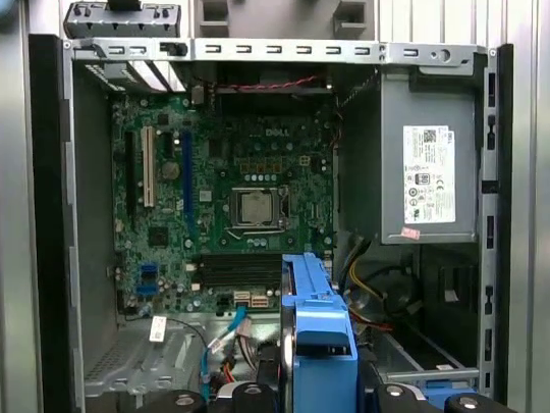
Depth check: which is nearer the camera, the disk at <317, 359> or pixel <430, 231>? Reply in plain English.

The nearer to the camera, of the disk at <317, 359> and pixel <430, 231>, is the disk at <317, 359>.

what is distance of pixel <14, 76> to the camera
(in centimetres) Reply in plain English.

Looking through the camera, pixel <14, 76> is about 44.7 centimetres away.

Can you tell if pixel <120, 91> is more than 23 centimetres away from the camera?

yes

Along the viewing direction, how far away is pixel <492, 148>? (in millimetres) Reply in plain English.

The depth of pixel <492, 148> is 313 millimetres.

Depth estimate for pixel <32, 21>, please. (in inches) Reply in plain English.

The depth of pixel <32, 21> is 17.6 inches.

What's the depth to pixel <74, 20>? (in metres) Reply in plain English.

From where the picture was taken, pixel <74, 20> is about 0.320 metres away.

